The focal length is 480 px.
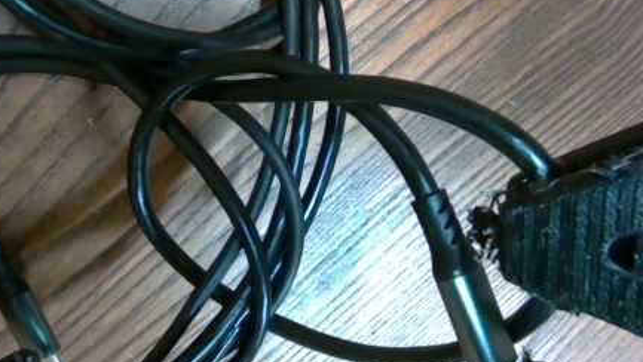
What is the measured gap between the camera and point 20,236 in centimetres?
13.3

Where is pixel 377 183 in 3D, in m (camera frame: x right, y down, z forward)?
(0.019, 0.001, 0.169)

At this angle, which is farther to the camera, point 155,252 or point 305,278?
point 305,278

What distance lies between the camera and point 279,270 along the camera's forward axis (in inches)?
5.17

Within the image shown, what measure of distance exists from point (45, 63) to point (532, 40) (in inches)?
6.05

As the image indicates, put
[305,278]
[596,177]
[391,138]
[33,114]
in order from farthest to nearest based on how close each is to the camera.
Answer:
[305,278] → [33,114] → [391,138] → [596,177]

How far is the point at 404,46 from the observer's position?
0.518 feet

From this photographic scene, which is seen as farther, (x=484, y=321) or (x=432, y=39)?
(x=432, y=39)

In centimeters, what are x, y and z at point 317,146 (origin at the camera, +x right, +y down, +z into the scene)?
(-0.2, -1.1, 15.6)

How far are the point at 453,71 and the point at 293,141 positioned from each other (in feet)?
0.22

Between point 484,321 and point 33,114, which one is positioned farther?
point 33,114

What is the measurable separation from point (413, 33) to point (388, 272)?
0.09m

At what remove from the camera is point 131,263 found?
0.482 ft

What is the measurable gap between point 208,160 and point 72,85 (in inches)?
1.71

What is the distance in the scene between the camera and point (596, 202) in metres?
0.07

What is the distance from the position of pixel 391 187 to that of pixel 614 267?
10.0 cm

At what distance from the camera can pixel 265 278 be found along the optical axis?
0.12m

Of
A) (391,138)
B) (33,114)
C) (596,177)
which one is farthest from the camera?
(33,114)

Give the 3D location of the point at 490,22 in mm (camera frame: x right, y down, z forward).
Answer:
(55, -52, 166)

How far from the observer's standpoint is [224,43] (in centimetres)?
13.1

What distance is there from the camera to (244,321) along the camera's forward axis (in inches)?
5.12

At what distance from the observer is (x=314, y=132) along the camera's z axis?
0.506 ft

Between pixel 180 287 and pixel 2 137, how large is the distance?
2.70 inches
